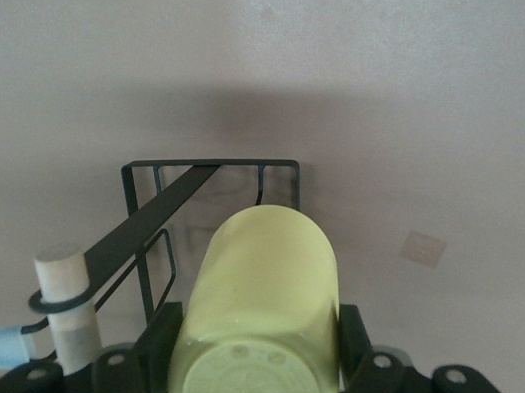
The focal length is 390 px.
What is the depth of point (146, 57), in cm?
27.0
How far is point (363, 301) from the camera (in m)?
0.310
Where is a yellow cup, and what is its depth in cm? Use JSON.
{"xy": [256, 352], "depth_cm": 12.2}
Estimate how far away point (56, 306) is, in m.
0.119
